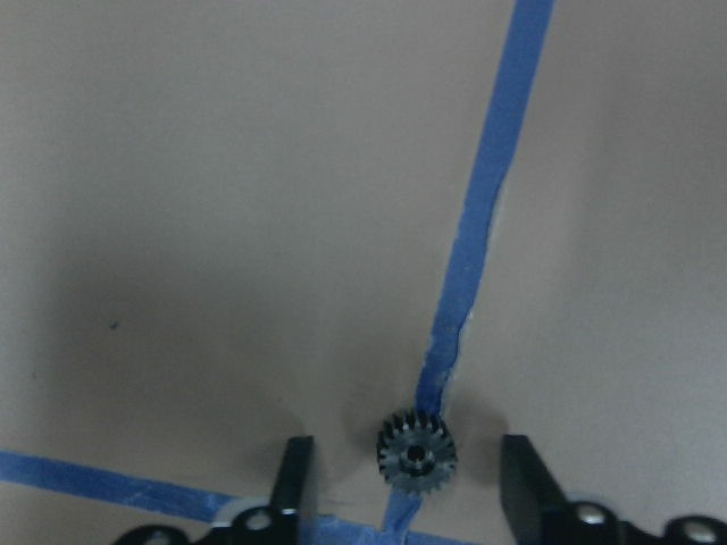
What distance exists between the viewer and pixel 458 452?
0.156m

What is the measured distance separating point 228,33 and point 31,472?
13.9 cm

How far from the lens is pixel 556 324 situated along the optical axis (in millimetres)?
150

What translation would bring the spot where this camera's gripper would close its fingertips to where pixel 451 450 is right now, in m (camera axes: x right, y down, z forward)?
(0.011, -0.008, -0.012)

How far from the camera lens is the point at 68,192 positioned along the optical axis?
14.5 centimetres

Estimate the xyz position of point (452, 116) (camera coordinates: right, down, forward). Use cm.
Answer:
(2.3, -4.3, 14.2)

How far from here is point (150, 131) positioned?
142 millimetres

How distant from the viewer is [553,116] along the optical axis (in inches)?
5.59

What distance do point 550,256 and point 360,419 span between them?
0.235 ft

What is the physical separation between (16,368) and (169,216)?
64mm

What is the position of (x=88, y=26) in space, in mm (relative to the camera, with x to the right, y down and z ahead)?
(-73, -65, 138)

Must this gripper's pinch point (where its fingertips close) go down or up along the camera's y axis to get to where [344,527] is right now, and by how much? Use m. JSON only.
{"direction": "down", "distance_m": 0.019}

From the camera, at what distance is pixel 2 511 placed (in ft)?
0.519

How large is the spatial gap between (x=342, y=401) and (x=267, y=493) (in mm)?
37

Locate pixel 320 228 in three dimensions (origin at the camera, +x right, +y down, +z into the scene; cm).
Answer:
(-1.3, -1.3, 14.6)

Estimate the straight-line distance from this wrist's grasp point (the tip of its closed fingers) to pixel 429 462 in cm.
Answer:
1.4

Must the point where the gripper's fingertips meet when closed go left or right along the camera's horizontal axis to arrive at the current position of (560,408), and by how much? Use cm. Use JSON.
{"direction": "right", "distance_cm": 4.4}

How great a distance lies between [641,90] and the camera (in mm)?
141

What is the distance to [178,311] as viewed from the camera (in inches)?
5.88

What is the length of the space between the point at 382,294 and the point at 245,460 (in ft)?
0.210

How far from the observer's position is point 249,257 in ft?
0.483
